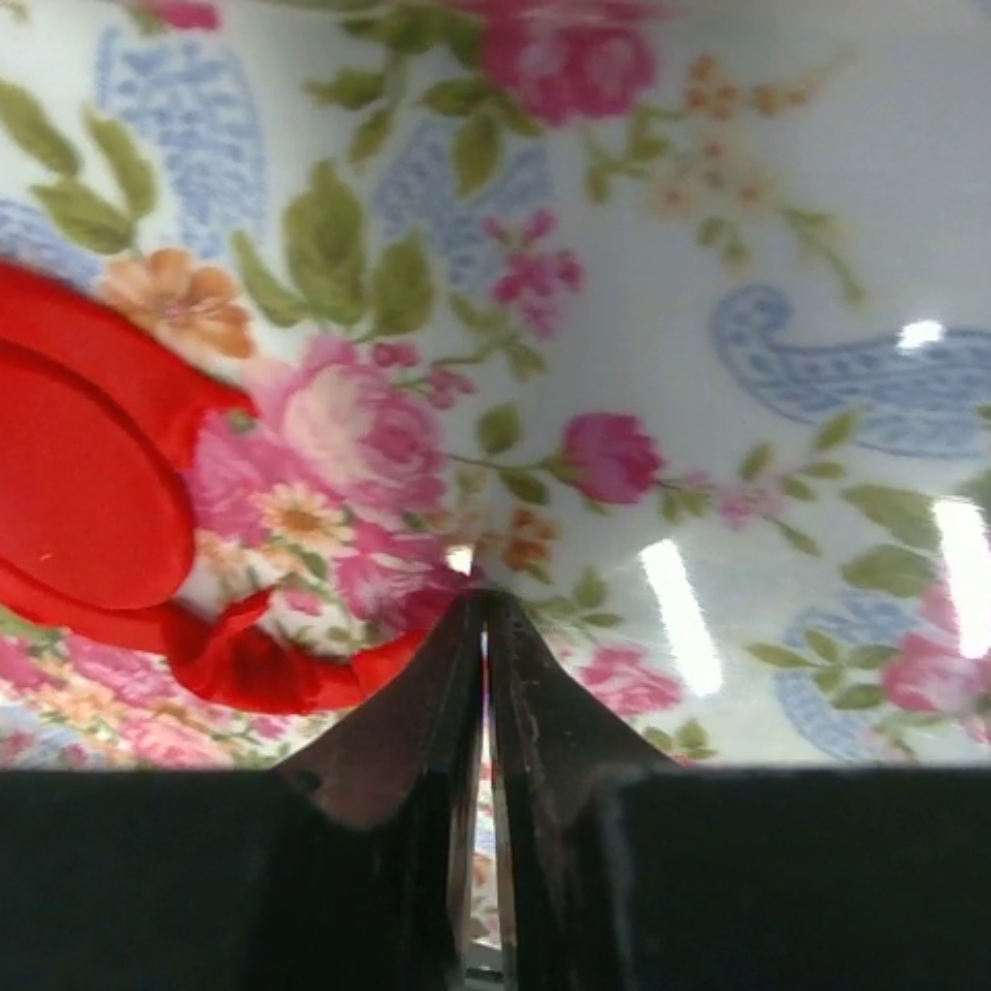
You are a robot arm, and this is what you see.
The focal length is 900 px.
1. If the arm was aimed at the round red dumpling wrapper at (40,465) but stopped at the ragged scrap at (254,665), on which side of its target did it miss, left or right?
Right.
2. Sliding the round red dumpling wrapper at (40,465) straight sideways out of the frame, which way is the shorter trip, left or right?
Left.
